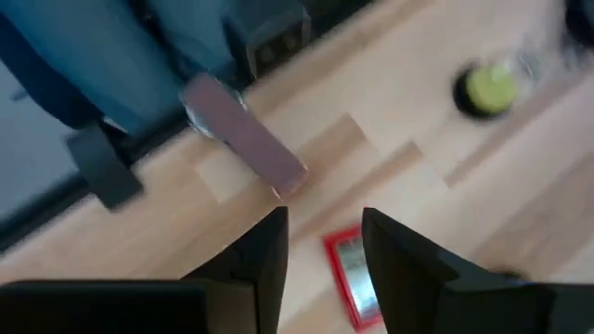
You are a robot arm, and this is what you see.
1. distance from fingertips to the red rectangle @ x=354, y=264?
It's 9.3 centimetres.
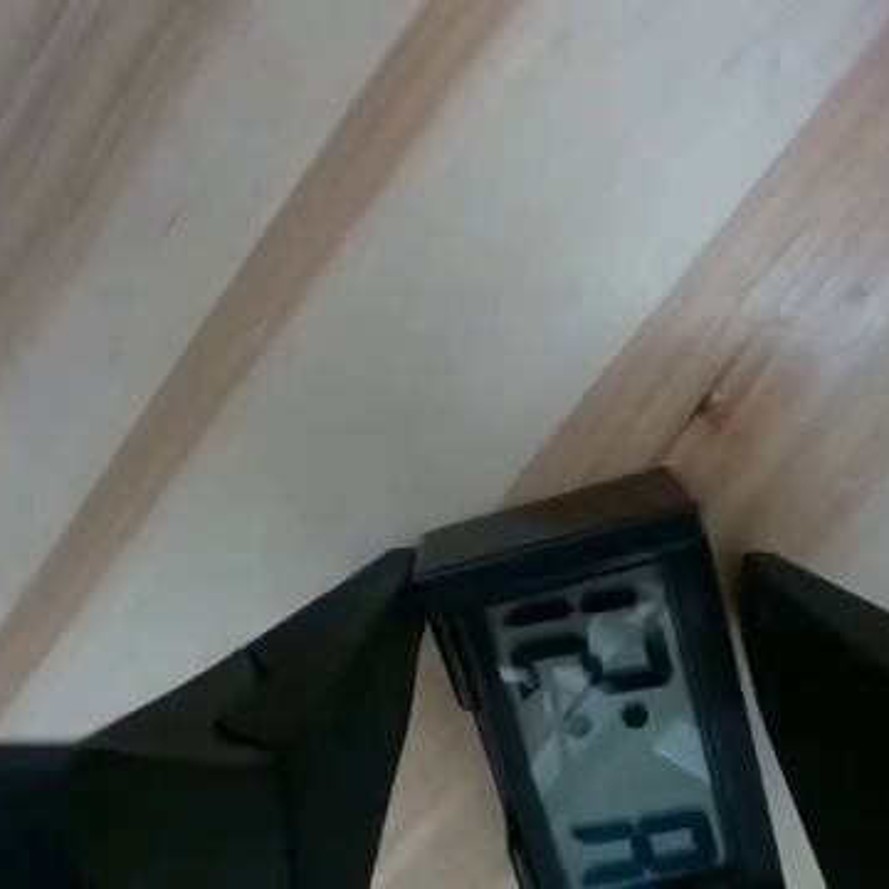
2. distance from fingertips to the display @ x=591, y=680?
It's 2.6 centimetres.
